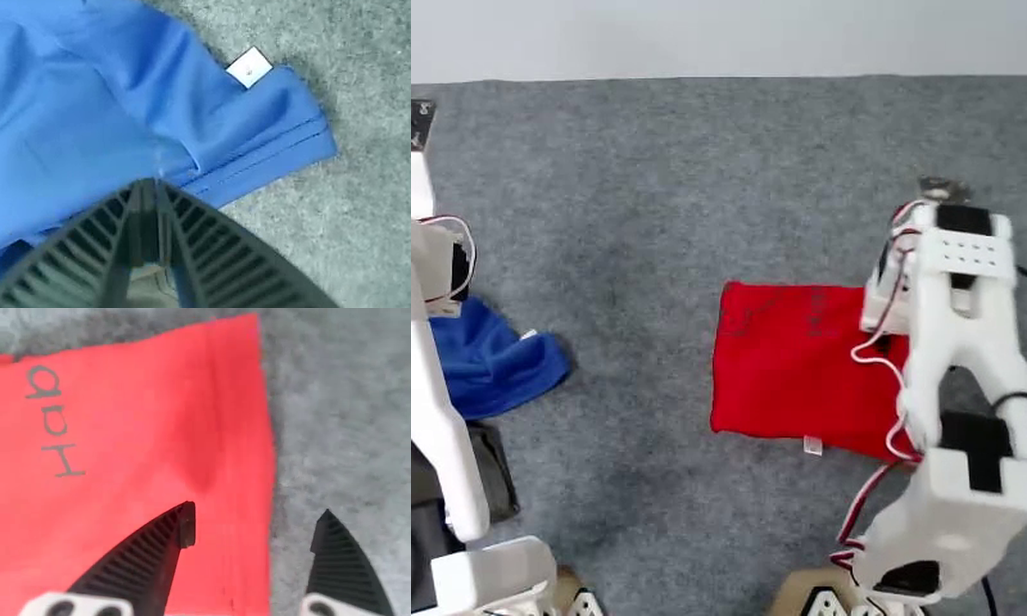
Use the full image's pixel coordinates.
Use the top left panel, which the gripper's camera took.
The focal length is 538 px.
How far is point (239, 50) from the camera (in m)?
0.240
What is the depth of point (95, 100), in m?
0.221
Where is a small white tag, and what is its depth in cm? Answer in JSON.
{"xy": [250, 67], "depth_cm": 23.7}
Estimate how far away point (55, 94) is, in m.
0.218
